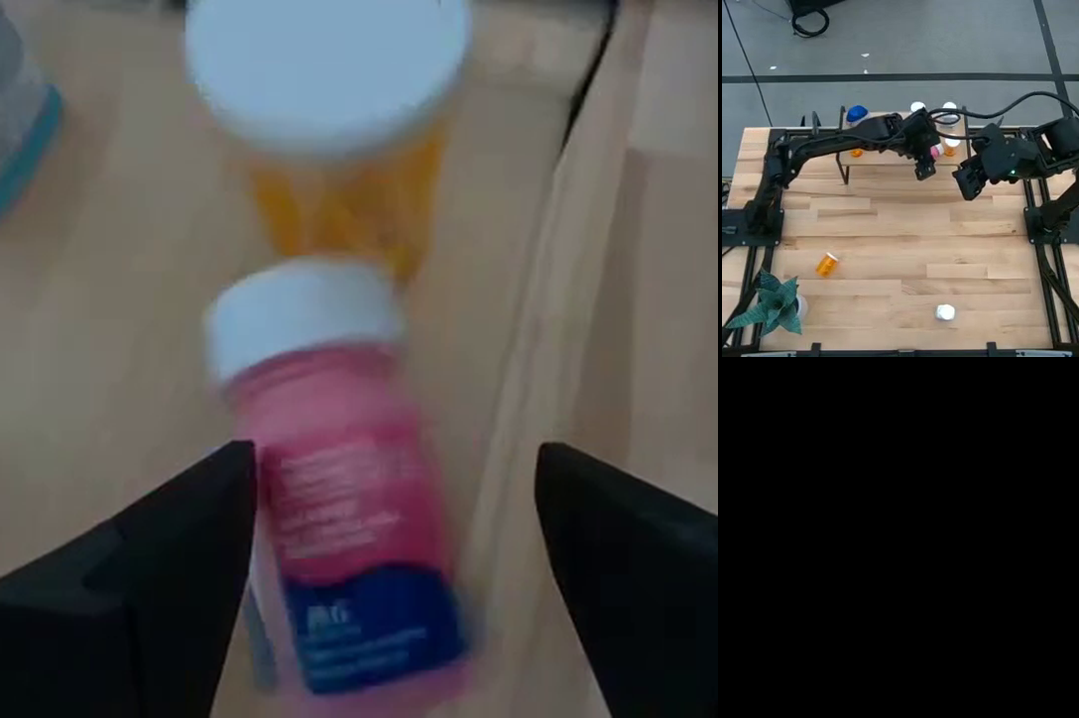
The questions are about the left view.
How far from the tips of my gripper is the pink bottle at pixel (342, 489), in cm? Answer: about 1.3 cm
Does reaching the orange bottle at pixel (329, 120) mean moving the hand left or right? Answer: left
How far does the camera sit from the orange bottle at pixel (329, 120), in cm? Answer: about 9.3 cm
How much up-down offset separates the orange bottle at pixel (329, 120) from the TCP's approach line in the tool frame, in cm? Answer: 5.7 cm up
